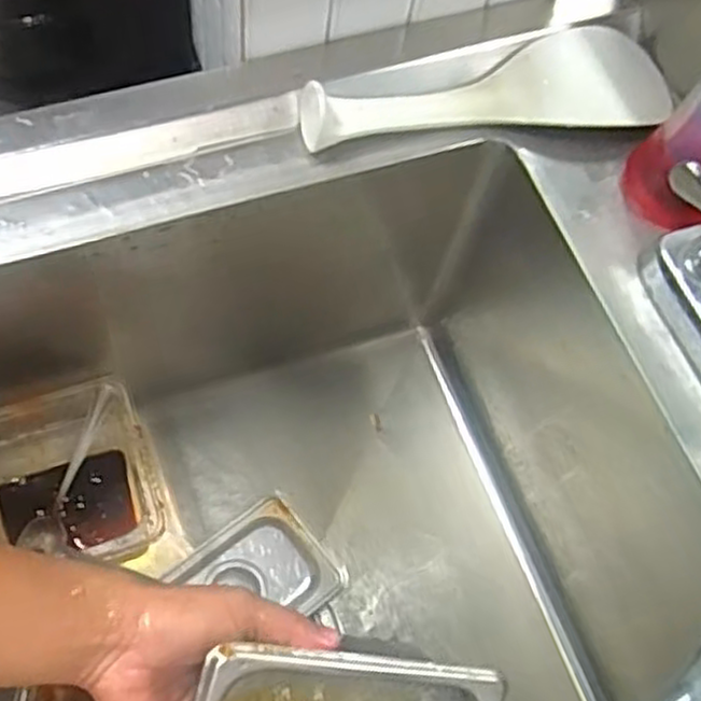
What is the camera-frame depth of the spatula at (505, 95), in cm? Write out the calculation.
Edge pixels: (298, 104), (663, 76)
Physical size across the line of sight ~ 25.3 cm
Size in pixels = sqrt((663 - 298)**2 + (104 - 76)**2) = 366 px
Focal length ~ 790 px
Distance from the camera = focal length * physical size / size in pixels = 790 * 25.3 / 366 = 54.6 cm
